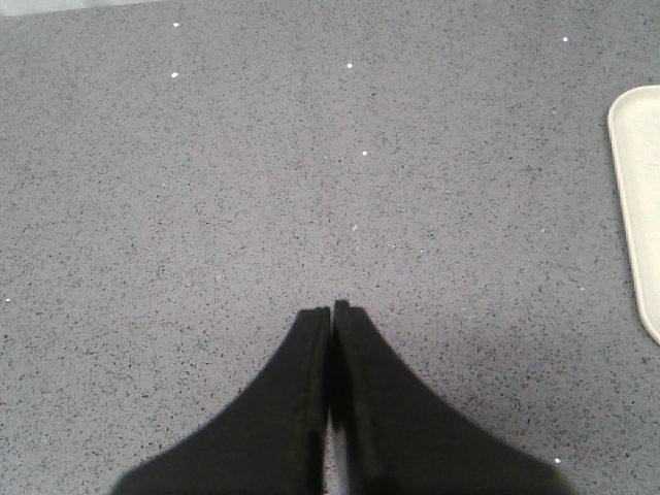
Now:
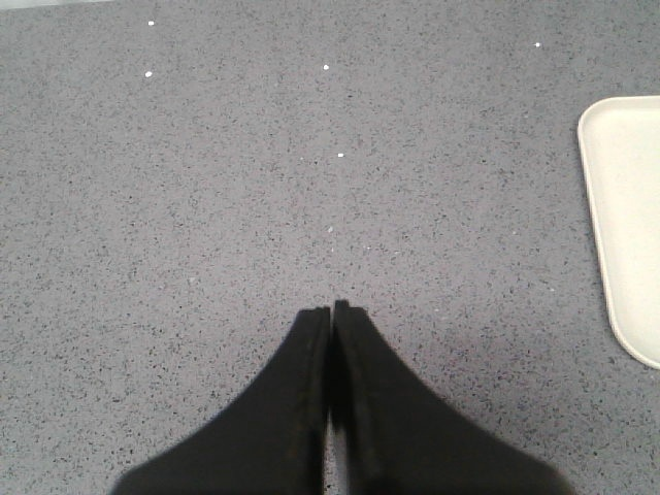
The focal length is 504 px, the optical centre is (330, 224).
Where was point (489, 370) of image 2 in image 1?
[517, 370]
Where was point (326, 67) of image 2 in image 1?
[349, 65]
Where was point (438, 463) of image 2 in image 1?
on the gripper
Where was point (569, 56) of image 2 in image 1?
[598, 50]
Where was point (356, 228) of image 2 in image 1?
[381, 226]
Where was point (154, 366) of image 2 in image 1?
[182, 362]
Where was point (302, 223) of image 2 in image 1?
[327, 221]
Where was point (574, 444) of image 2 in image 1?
[606, 446]
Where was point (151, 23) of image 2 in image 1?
[176, 24]
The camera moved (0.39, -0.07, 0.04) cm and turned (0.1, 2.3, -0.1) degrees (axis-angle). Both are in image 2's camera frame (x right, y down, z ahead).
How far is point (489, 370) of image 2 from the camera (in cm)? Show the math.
Match in image 1: (517, 370)
Lens distortion: small
Corrected for the turn = (517, 370) rotated by (-0.1, -2.3, 0.1) degrees = (494, 369)
Parallax in x = 494 - 489 = 5 px, too small to triangulate
Depth by eye ≈ 34.8 cm
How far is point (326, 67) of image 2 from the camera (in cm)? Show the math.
Match in image 1: (349, 65)
Lens distortion: small
Corrected for the turn = (349, 65) rotated by (-0.1, -2.3, 0.1) degrees = (329, 66)
Parallax in x = 329 - 326 = 3 px, too small to triangulate
Depth by eye ≈ 50.0 cm
